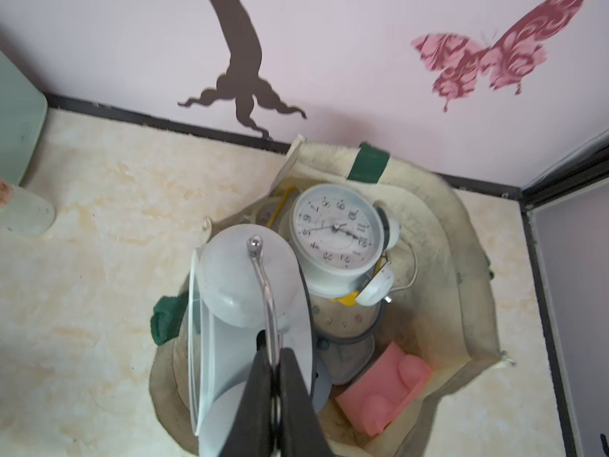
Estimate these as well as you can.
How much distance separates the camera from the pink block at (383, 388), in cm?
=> The pink block at (383, 388) sits about 31.2 cm away.
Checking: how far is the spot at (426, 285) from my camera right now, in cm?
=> It's 31.5 cm away.
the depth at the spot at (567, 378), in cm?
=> The camera is 50.0 cm from the spot at (567, 378).
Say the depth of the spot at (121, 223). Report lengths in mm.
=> Around 407 mm.
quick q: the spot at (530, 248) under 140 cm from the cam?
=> yes
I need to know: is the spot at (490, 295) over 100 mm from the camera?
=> yes
